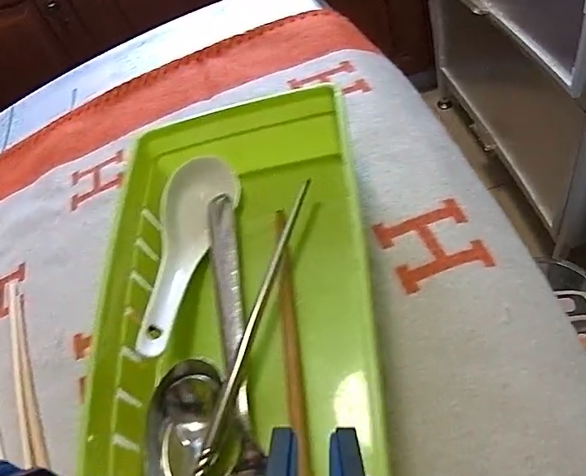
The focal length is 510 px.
[request] Can you tell how far pixel 397,54 is from the camera, in cm? No need to be exact. Leave out the unit.
[reply] 117
[request] When you look at this photo, can you tell me which of the two, pixel 572,178 or pixel 325,167, is positioned farther away from the camera that took it?
[reply] pixel 572,178
[request] Give me the range from the camera to pixel 287,11. I need it in cm. No need to be exact. Leave out the unit.
[reply] 43
[request] From where this photo was taken, how far away is pixel 579,319, in cm? No need to be exact. Leave out the unit.
[reply] 68
[request] Estimate how far from the lens pixel 584,261 is. I need it in cm. No need to be exact. Leave out the unit.
[reply] 79
[request] Depth to pixel 487,328, please. I need it in cm. No need to be exact. Leave out the unit.
[reply] 20
[request] Tell me how far it is between pixel 579,319 and pixel 584,261. I need it in cm. No need to be exact. Leave out the unit.
[reply] 16
